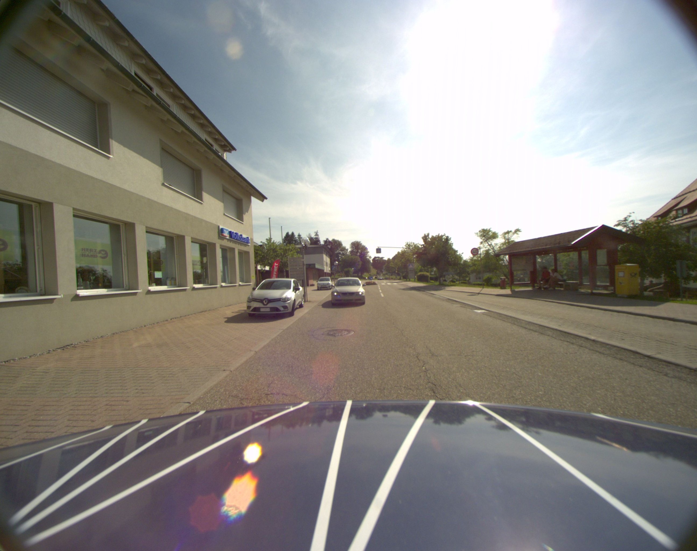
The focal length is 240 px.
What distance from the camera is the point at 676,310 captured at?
7.35 m

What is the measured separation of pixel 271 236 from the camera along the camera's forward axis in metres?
21.6

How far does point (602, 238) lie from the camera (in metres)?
11.5

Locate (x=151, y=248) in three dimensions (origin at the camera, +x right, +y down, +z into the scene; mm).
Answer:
(-7242, -1074, 8948)

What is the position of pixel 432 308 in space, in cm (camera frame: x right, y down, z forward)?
(368, 134, 1085)

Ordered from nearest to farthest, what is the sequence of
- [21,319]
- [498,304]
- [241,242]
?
1. [21,319]
2. [498,304]
3. [241,242]

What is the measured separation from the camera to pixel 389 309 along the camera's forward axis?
425 inches

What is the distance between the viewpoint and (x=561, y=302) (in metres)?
10.1

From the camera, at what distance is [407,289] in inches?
910

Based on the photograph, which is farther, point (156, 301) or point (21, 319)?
point (156, 301)

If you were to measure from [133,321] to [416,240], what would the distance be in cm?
7443

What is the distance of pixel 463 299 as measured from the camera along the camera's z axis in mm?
13658

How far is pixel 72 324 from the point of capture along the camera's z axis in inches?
213

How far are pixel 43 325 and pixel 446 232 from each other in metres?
27.9

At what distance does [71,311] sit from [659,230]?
38.4m

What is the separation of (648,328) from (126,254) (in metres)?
14.0

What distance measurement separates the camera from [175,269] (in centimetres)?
913

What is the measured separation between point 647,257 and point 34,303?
40501 mm

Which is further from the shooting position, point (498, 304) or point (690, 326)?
point (498, 304)

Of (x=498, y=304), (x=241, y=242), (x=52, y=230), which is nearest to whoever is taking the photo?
(x=52, y=230)

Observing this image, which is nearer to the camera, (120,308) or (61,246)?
(61,246)

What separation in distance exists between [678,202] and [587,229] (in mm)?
40798

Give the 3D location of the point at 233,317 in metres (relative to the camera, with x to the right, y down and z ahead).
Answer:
(-4.67, 1.57, 9.77)
